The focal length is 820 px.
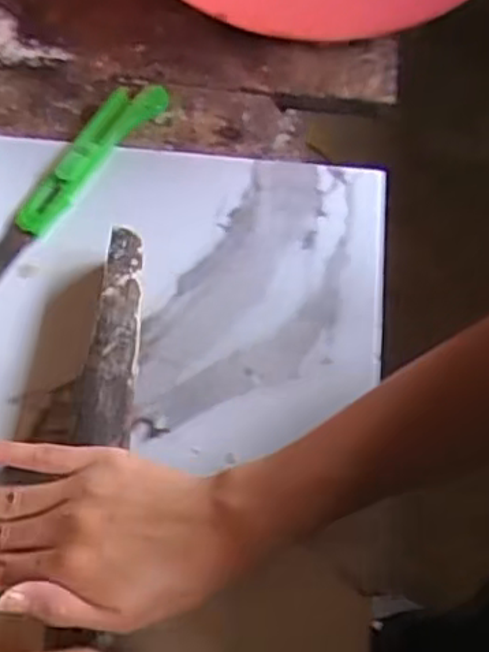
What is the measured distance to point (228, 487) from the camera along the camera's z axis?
39.6cm

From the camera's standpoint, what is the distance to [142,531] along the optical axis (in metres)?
0.376

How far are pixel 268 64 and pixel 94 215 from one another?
0.187 m

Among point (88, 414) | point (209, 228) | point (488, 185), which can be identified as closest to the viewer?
point (88, 414)

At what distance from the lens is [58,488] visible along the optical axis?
1.268ft

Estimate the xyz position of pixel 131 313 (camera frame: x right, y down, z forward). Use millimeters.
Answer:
(-64, -7, 457)

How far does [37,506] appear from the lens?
1.266 feet

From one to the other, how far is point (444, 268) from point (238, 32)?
1.145 metres

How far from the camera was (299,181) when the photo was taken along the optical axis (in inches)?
21.40

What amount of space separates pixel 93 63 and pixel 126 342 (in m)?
0.264

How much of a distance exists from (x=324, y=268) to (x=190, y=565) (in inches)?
8.43

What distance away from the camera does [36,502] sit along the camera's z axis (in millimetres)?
386

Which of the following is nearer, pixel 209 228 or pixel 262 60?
pixel 209 228

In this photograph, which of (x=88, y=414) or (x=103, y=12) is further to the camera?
(x=103, y=12)

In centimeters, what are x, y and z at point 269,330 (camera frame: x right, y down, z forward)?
(1.5, 0.3, 49.1)

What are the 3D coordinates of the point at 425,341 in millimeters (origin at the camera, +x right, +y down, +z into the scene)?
(376, 32, 1732)

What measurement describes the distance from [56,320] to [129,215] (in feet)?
0.277

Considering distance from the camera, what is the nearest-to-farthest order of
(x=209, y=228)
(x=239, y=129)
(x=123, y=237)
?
(x=123, y=237) < (x=209, y=228) < (x=239, y=129)

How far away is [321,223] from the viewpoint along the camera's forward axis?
52.8cm

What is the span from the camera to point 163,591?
0.367 m

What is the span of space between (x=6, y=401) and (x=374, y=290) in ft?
0.750

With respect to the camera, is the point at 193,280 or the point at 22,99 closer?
the point at 193,280

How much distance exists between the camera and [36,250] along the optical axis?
0.507 meters
